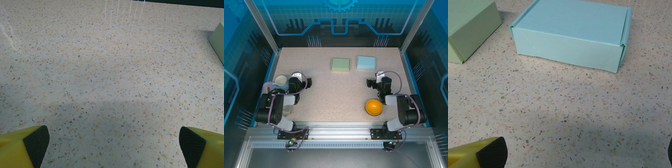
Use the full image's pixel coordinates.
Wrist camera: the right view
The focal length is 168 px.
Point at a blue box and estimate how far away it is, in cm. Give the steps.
Location: (569, 32)
Opposite edges: (516, 19), (627, 41)
Size in the image = √((627 − 516)² + (41 − 19)²) = 113 px
Actual size ≈ 15.2 cm
Depth = focal length × actual size / size in the image = 168 × 15.2 / 113 = 22.6 cm
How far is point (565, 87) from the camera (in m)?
0.21
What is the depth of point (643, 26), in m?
0.30
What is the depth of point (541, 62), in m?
0.24
